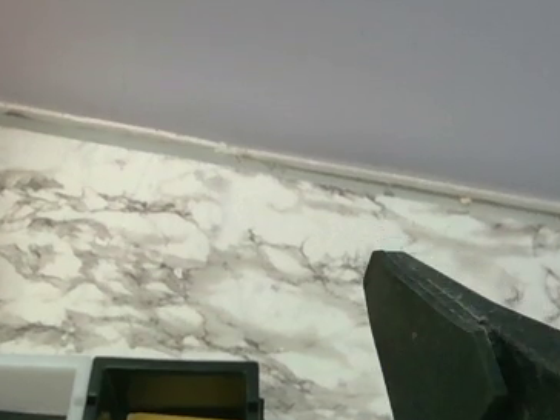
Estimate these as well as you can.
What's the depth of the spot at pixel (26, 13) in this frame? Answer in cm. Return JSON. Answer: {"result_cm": 66.2}
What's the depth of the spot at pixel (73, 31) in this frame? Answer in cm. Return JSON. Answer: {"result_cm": 66.8}
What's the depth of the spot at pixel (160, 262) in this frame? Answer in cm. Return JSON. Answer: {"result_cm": 62.9}
